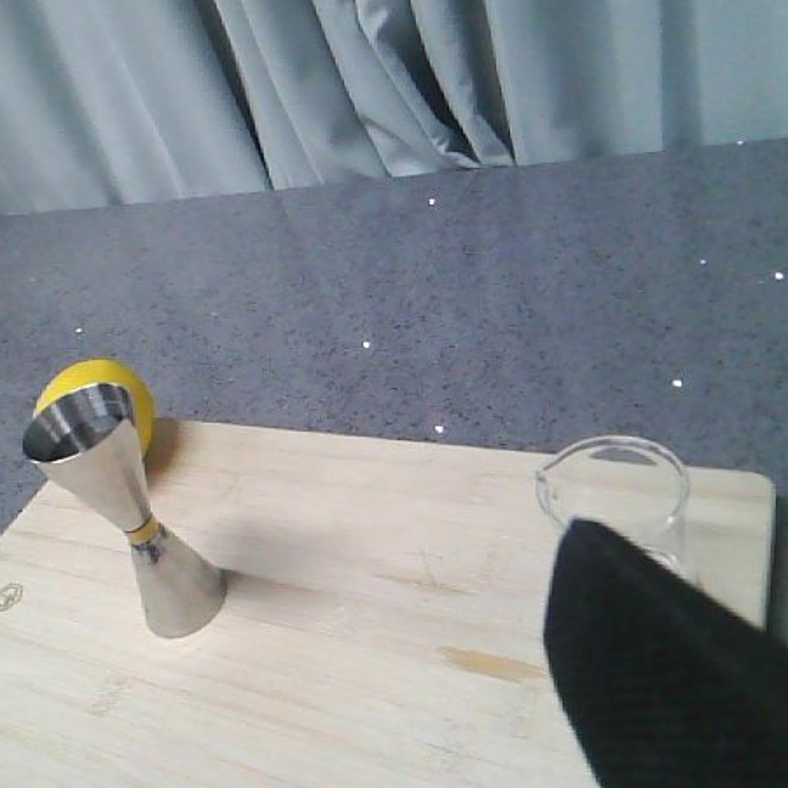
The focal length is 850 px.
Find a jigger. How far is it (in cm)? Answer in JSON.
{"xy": [82, 437], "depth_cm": 34.7}
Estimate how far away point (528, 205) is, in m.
0.626
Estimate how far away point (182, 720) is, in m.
0.351
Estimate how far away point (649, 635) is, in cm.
9.1
